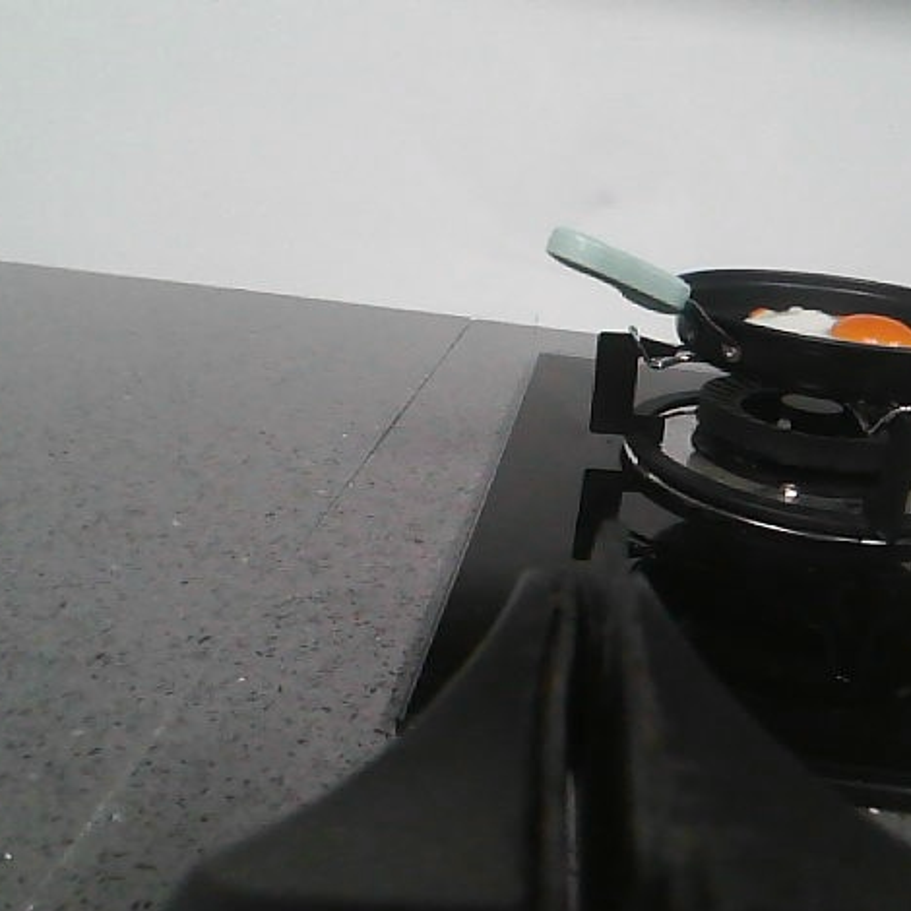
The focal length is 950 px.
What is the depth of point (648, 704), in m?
0.085
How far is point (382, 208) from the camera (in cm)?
71.3
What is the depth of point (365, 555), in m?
0.354
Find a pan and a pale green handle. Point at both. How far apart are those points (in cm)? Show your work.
Pan: pixel (853, 357), depth ≈ 36.9 cm
Pale green handle: pixel (615, 268), depth ≈ 36.1 cm
Gap across the image ≈ 9.9 cm
Depth gap = 36.9 - 36.1 = 0.8 cm
Distance = √(gap across the image² + depth gap²) = √(9.9² + 0.8²) = 9.9 cm
